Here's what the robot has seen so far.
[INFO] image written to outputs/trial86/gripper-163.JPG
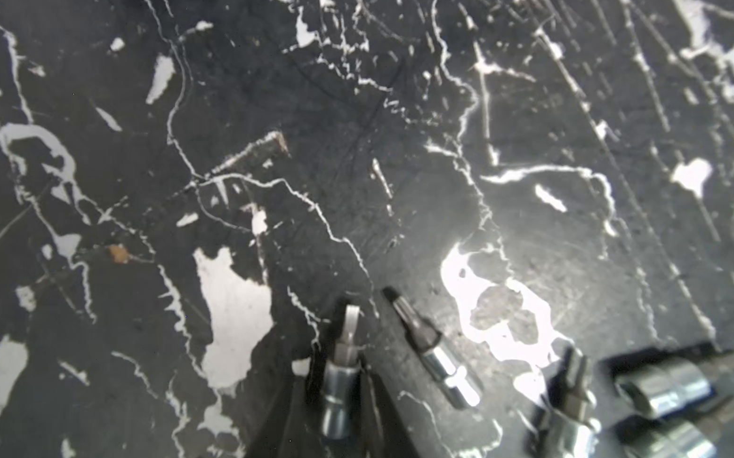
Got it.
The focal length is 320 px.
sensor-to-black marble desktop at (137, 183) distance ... 3.6 inches.
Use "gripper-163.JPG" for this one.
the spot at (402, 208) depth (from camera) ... 3.9 inches.
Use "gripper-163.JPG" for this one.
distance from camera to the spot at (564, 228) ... 4.1 inches.
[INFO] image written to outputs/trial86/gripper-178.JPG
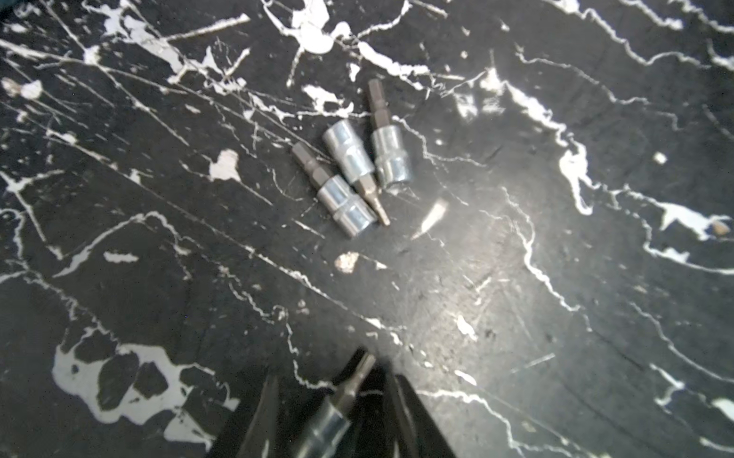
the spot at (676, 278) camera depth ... 4.5 inches.
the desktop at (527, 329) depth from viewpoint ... 4.3 inches.
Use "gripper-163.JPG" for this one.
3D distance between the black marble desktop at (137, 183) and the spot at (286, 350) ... 2.7 inches.
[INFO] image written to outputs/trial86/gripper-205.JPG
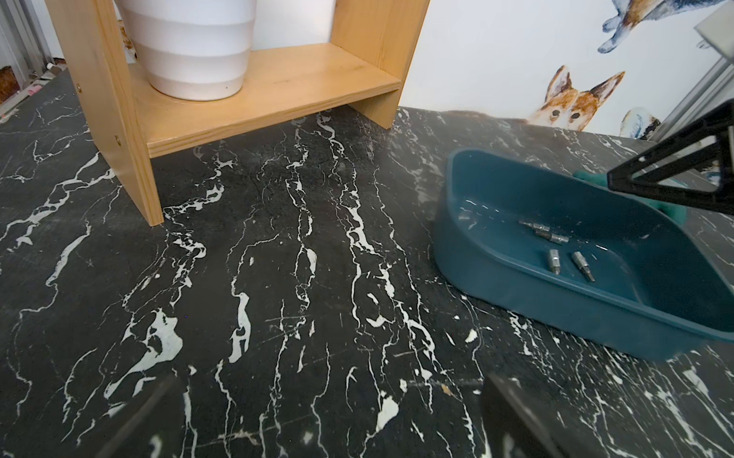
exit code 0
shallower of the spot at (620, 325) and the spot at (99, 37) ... The spot at (99, 37).
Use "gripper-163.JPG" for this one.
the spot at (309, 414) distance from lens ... 3.9 inches.
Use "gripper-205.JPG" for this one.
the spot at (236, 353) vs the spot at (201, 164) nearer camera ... The spot at (236, 353).
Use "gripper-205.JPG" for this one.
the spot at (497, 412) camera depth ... 4.0 inches.
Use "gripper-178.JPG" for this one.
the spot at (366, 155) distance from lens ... 3.9 inches.
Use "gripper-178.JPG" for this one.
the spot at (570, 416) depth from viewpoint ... 4.2 inches.
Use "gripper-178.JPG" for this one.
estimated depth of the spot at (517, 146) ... 4.4 inches.
